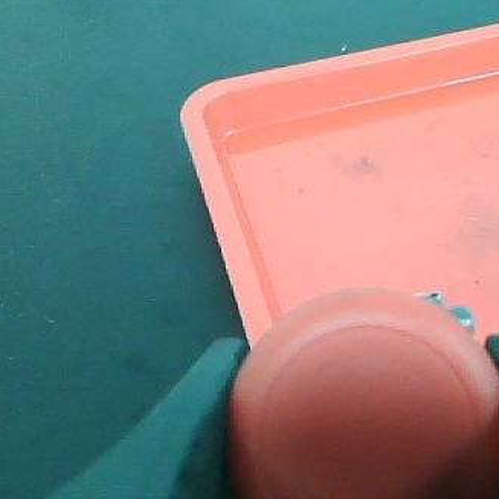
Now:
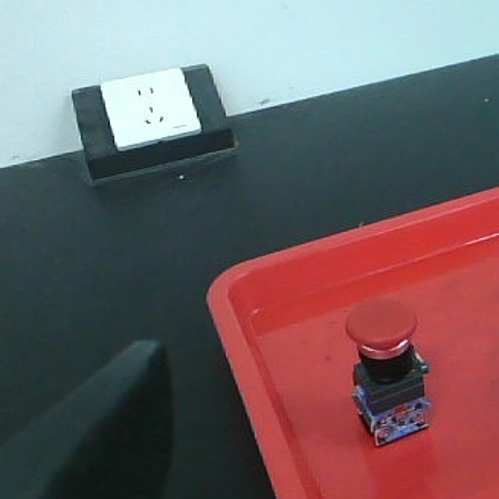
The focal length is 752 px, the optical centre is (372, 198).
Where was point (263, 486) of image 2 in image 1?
[230, 310]
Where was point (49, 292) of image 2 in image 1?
[12, 85]
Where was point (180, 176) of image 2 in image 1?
out of view
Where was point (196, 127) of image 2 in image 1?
out of view
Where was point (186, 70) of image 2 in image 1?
out of view
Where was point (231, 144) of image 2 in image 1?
out of view
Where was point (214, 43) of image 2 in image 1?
out of view
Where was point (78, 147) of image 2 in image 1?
out of view
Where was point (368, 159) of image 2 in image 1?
out of view
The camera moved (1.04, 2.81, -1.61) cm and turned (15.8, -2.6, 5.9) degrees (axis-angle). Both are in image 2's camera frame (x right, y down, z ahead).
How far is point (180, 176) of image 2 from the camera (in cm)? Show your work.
Match in image 1: out of view, so can't triangulate
Depth by eye ≈ 76.1 cm
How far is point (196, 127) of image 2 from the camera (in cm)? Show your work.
Match in image 1: out of view, so can't triangulate
Depth by eye ≈ 78.9 cm
